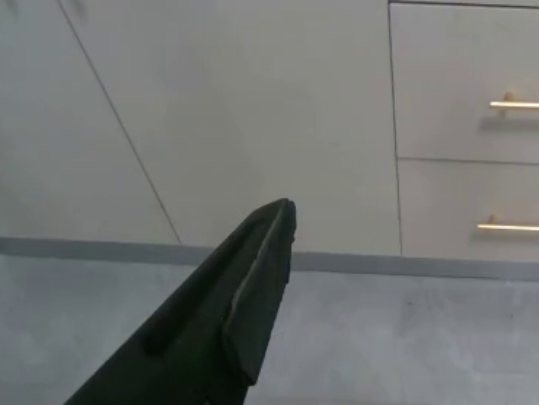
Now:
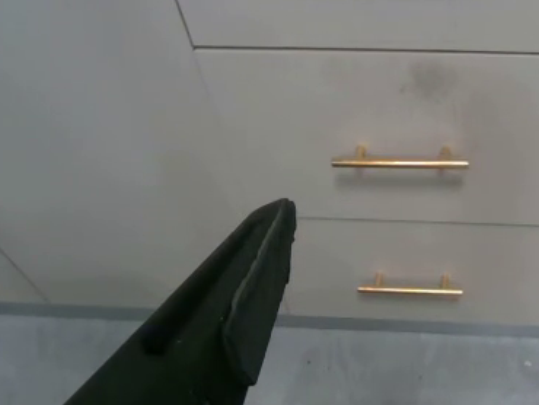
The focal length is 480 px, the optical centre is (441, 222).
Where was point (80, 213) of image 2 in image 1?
[243, 154]
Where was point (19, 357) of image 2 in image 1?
[157, 293]
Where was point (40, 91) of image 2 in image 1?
[252, 39]
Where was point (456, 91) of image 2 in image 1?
out of view
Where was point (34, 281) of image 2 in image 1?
[174, 224]
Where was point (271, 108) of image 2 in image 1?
[445, 57]
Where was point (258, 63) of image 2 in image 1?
[446, 17]
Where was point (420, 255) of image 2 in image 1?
[534, 197]
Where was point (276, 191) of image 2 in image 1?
[426, 134]
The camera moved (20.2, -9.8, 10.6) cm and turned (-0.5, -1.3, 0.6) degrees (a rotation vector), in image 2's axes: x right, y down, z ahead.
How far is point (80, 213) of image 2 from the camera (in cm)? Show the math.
In image 1: (243, 154)
Lens distortion: small
With the camera's turn undone = (243, 154) rotated by (0.5, 1.3, -0.6) degrees = (255, 152)
Disparity in x = 255 - 80 = 175 px
Pixels from centre = 255 - 441 = -186 px
Depth = (focal length * move right - pixels from centre * move ahead) / disparity = (480 * 20.2 - (-186) * 10.6) / 175 = (9696 - (-1971.6)) / 175 = 11667.6 / 175 = 66.7 cm
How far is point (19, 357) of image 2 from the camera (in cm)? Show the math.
In image 1: (157, 293)
Lens distortion: small
With the camera's turn undone = (157, 293) rotated by (0.5, 1.3, -0.6) degrees = (173, 291)
Disparity in x = 173 - 19 = 154 px
Pixels from centre = 173 - 441 = -268 px
Depth = (focal length * move right - pixels from centre * move ahead) / disparity = (480 * 20.2 - (-268) * 10.6) / 154 = (9696 - (-2840.8)) / 154 = 12536.8 / 154 = 81.4 cm
